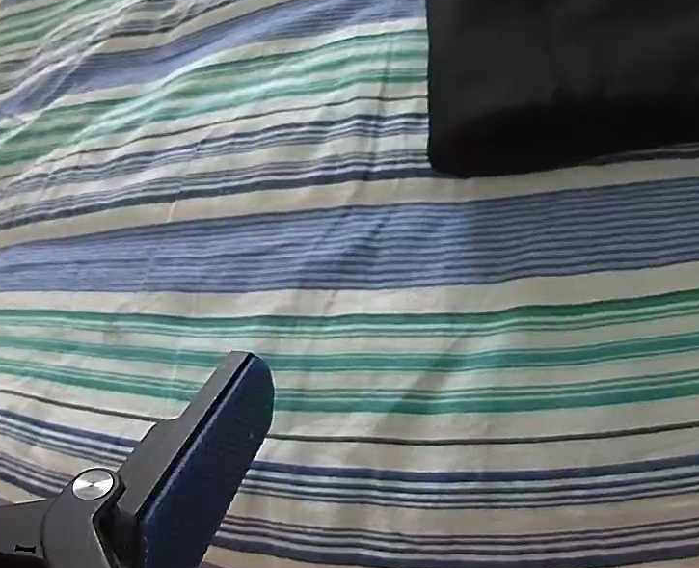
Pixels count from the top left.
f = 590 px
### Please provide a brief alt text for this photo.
Gripper above striped fabric beside a dark object

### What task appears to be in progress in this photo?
The gripper may be approaching an item lying on the fabric, although the exact task is not clear.

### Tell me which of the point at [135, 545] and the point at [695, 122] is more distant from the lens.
point at [695, 122]

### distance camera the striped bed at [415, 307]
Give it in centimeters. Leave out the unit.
28.8

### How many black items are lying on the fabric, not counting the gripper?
One black item.

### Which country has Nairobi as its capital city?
Nairobi is the capital city of Kenya.

